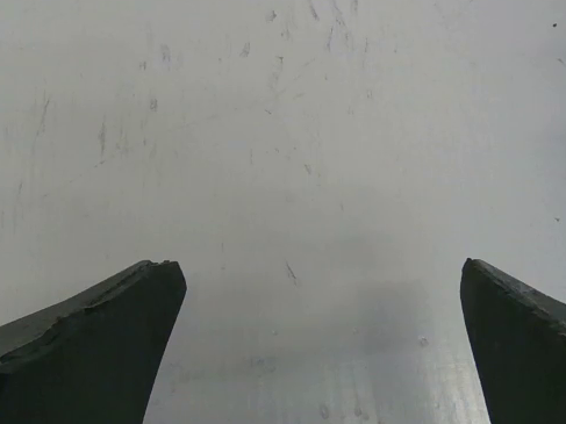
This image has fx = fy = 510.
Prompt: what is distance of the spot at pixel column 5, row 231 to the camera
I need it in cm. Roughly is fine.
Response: 23 cm

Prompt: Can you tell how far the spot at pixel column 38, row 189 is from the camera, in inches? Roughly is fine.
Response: 9 in

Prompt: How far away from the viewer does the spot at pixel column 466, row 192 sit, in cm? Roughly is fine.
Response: 22 cm

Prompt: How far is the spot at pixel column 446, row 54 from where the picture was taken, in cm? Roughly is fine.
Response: 25 cm

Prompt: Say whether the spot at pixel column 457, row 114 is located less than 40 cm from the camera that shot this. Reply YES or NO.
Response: YES

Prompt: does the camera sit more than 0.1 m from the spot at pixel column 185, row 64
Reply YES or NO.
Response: YES

